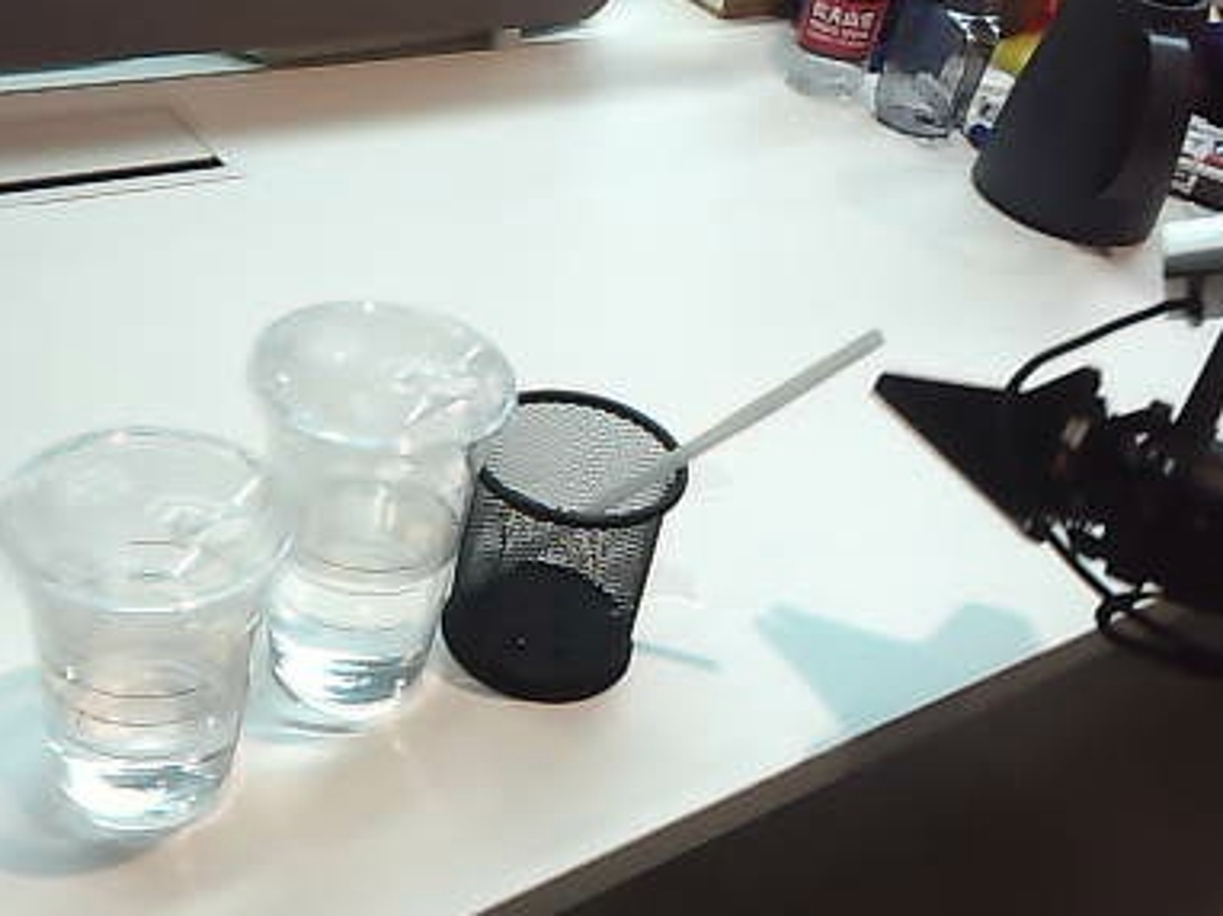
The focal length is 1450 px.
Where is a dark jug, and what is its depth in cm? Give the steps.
Pixel: (1086, 136)
Edges: (1033, 61), (1182, 135)
Apparent size = √((1182 − 1033)² + (135 − 61)²) = 166 px
Physical size ≈ 11.6 cm
Distance = focal length × physical size / apparent size = 1450 × 11.6 / 166 = 101.3 cm
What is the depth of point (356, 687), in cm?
56.9
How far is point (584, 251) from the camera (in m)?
0.94
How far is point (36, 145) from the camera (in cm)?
94.1
